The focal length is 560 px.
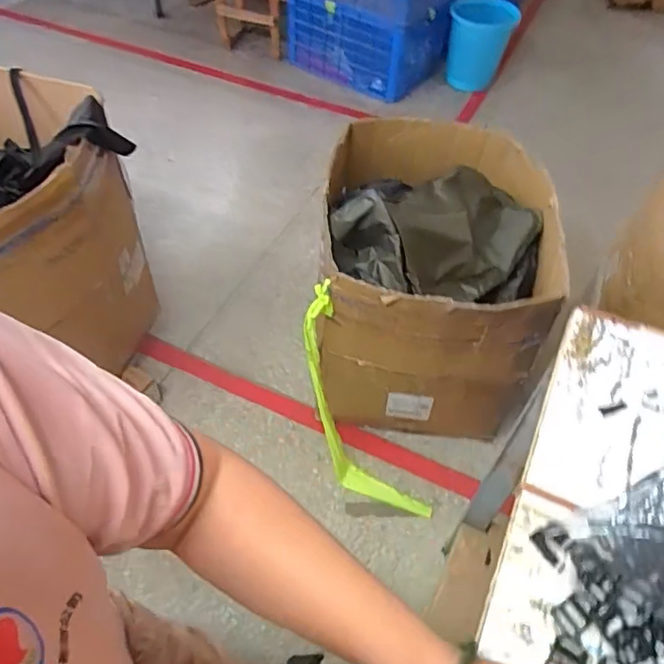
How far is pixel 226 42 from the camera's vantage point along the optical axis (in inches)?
98.34

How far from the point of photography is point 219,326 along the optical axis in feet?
4.968

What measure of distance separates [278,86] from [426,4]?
65.6cm

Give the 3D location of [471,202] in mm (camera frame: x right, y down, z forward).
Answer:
(308, -284, 1269)

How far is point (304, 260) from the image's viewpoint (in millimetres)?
1725

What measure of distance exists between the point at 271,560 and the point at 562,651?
26.3 centimetres

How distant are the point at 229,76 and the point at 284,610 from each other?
96.80 inches

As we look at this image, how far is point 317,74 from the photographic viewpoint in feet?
7.981

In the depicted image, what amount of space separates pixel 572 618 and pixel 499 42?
233.4 centimetres

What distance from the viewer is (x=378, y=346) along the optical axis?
3.711 feet

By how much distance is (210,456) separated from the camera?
1.231 feet

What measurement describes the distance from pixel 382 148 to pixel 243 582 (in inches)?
45.09

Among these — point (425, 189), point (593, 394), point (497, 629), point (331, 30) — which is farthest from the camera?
point (331, 30)

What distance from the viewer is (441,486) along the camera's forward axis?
1.301 meters

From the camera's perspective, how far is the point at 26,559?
224 millimetres

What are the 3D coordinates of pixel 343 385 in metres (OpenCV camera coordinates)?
(0.024, 0.122, 1.265)

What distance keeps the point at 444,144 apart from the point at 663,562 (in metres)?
1.038

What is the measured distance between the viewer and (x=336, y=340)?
1160 millimetres

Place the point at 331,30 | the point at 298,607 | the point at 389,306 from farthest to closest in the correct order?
the point at 331,30 → the point at 389,306 → the point at 298,607

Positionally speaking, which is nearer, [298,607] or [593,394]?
[298,607]

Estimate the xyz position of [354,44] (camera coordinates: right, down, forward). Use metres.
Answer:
(0.082, -1.104, 2.232)

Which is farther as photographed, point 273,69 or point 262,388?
point 273,69

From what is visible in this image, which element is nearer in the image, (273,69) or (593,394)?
(593,394)
